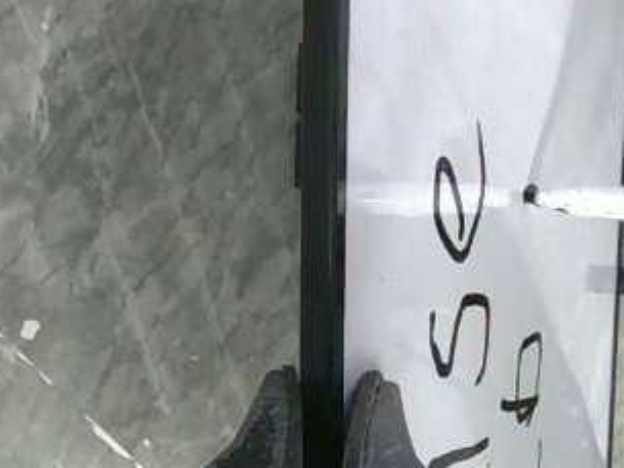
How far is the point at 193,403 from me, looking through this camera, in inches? 13.5 inches
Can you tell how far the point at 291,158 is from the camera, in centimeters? 36.0 centimeters
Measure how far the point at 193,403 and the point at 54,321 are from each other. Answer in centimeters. 6.1 centimeters
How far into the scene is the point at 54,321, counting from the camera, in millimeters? 321 millimeters
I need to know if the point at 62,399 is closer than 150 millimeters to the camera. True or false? False
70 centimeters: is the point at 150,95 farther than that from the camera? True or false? False
